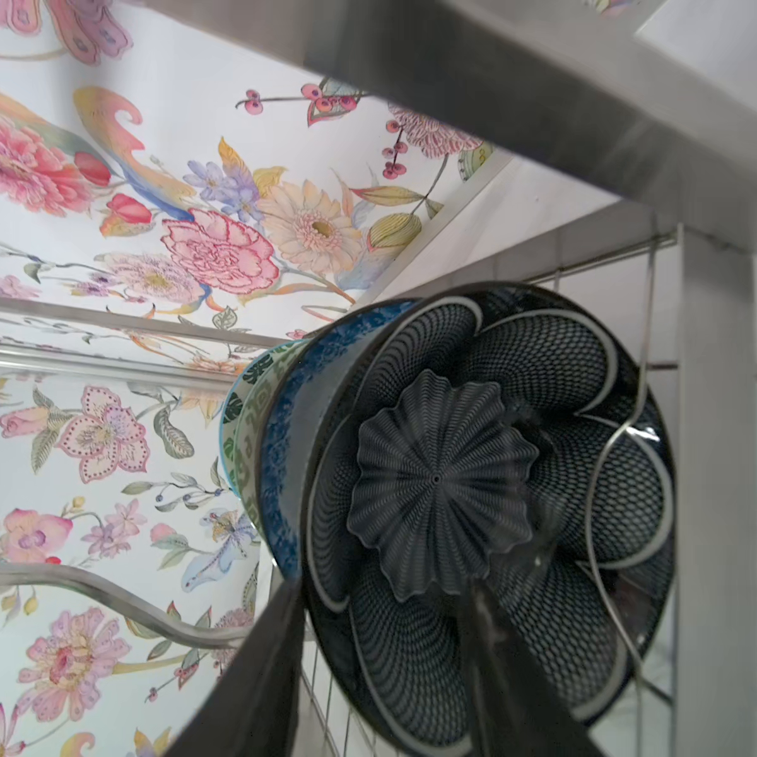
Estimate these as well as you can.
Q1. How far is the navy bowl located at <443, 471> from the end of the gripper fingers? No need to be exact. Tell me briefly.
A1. Around 51 millimetres to the navy bowl located at <443, 471>.

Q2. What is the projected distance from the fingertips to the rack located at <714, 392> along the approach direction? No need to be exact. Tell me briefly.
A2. 19 millimetres along the approach axis.

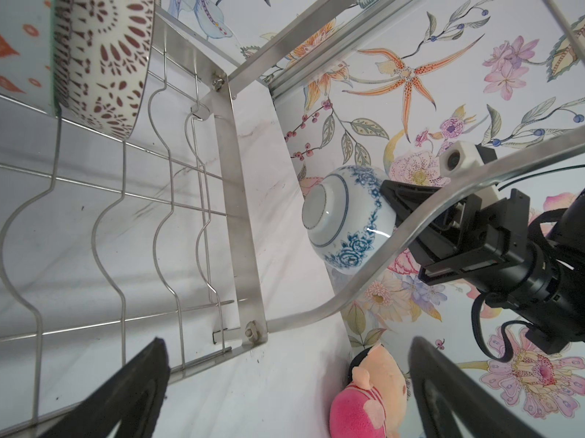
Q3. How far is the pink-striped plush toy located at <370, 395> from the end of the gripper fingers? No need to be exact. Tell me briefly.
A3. Around 349 millimetres to the pink-striped plush toy located at <370, 395>.

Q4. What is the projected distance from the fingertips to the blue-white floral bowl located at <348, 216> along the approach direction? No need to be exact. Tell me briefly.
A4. 146 millimetres along the approach axis.

